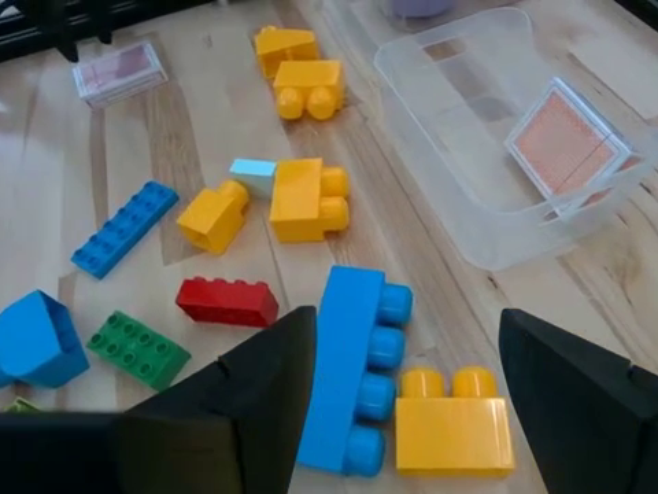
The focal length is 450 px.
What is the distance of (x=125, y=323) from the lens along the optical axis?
329mm

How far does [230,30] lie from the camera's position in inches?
22.16

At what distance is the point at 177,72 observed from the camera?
531 millimetres

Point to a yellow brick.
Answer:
[447, 426]

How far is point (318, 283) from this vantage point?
34.3 centimetres

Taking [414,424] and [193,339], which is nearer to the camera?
[414,424]

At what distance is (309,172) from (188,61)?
27.9 cm

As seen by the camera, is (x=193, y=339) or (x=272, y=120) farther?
(x=272, y=120)

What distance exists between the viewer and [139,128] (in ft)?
1.587

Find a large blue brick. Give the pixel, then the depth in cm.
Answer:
[350, 364], 27.6 cm

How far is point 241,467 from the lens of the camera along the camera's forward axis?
0.205 feet

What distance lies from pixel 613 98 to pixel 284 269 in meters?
0.346

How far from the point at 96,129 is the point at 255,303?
315 millimetres

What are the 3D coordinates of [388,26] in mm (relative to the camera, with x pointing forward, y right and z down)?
(516, 70, -257)

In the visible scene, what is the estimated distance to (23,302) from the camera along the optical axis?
1.118 ft

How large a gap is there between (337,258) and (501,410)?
0.165m

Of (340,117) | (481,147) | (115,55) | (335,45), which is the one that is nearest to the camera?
(481,147)

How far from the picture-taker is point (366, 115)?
17.29 inches

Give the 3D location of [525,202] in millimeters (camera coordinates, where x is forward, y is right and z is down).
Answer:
(350, 161, -36)
